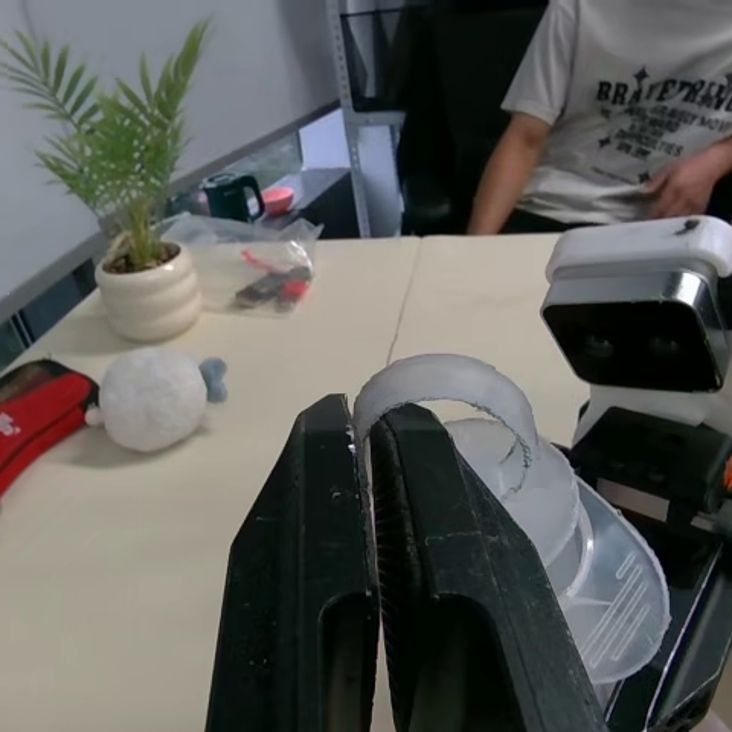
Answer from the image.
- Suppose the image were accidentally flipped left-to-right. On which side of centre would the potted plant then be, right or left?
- Right.
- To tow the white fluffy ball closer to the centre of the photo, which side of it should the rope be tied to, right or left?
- Right.
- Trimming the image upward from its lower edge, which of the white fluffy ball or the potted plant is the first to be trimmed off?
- The white fluffy ball.
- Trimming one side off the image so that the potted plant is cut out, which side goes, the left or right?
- Left.
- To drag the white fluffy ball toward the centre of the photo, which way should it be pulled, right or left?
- Right.
